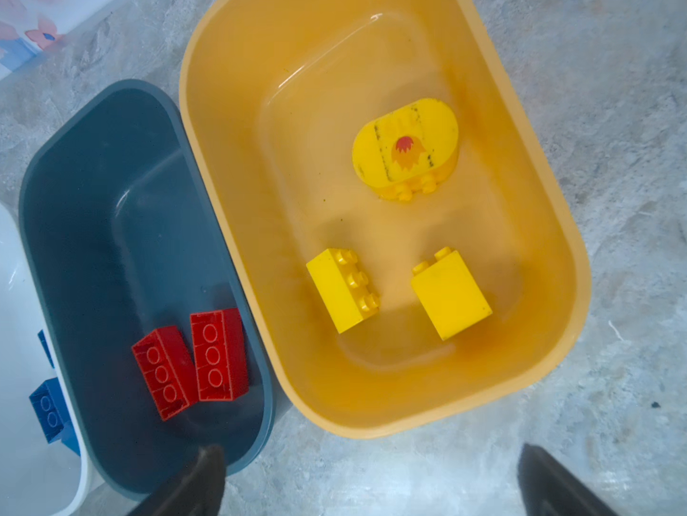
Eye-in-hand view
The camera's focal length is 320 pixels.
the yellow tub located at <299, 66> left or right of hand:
left
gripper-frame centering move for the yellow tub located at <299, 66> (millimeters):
50 left and 114 up
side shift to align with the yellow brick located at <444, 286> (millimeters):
43 right
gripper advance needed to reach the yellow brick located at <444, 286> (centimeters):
10.0
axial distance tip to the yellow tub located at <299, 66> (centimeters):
21.1
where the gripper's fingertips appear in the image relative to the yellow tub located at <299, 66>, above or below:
below
